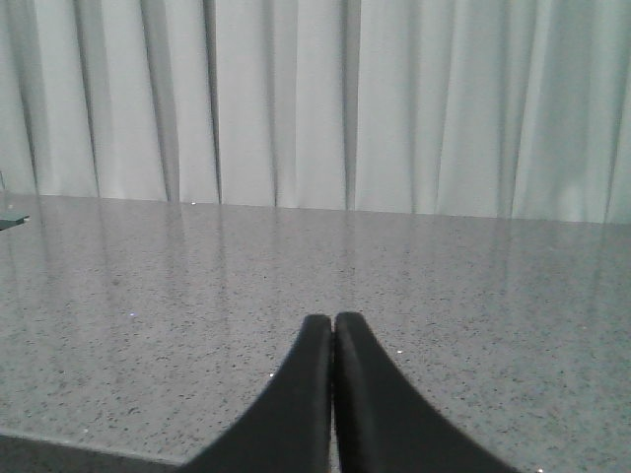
Is the spot at pixel (96,173) more distant from the camera than 2000 mm? Yes or no?
No.
Report the depth value at the spot at pixel (321,163). (Unit: millimetres)
858 mm.
From the viewpoint of this shot, is the spot at pixel (359,353) under 200 mm away? Yes or no?
Yes.
